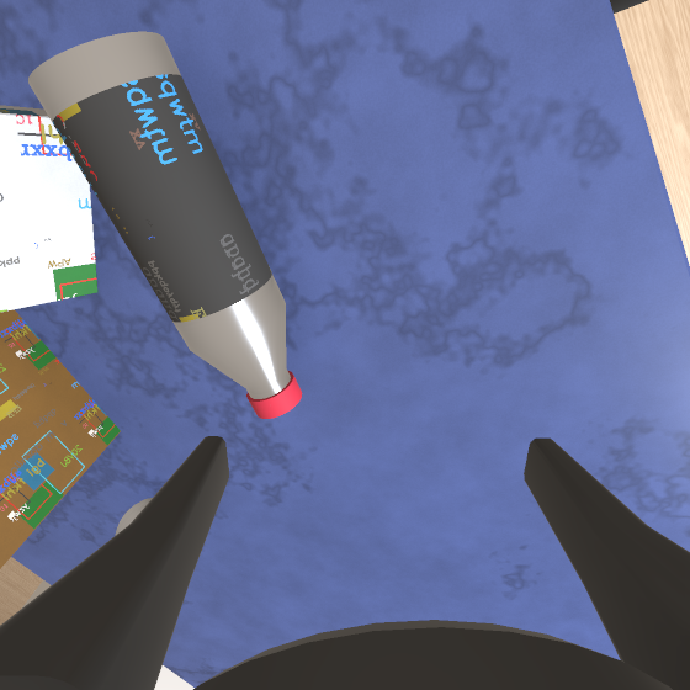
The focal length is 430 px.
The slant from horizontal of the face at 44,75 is 13 degrees.
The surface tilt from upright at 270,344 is 30 degrees.
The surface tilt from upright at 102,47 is 51 degrees.
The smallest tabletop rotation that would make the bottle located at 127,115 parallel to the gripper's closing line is 70 degrees.
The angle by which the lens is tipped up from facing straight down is 32 degrees.
